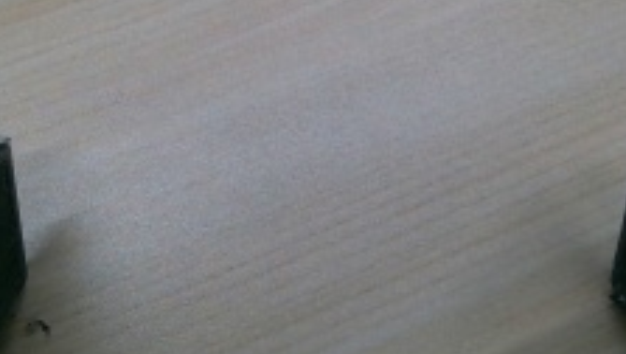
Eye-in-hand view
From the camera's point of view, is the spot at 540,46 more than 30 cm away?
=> No
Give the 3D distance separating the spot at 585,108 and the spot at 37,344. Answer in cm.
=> Somewhere around 11.0 cm.
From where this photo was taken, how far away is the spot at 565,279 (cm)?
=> Somewhere near 11.2 cm.
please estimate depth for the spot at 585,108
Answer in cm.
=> It's about 12.3 cm away.
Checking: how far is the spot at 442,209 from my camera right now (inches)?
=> I'd say 4.5 in.
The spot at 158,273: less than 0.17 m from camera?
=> Yes
